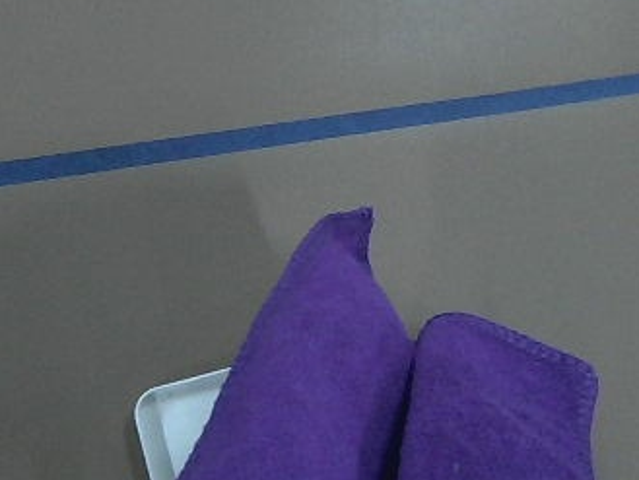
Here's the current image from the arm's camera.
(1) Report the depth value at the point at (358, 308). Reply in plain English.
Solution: Estimated at 26.9 centimetres.
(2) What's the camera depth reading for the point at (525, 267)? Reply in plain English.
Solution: The depth is 40.9 centimetres.
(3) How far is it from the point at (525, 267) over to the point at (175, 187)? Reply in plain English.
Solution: roughly 16.0 centimetres
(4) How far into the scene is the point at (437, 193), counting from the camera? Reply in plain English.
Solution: Roughly 40.6 centimetres.
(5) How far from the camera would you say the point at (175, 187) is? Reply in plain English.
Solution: 38.2 centimetres from the camera.
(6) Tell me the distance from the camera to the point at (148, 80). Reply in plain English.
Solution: It's about 38.7 centimetres away.
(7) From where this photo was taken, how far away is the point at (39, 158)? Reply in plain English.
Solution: It's about 37.3 centimetres away.
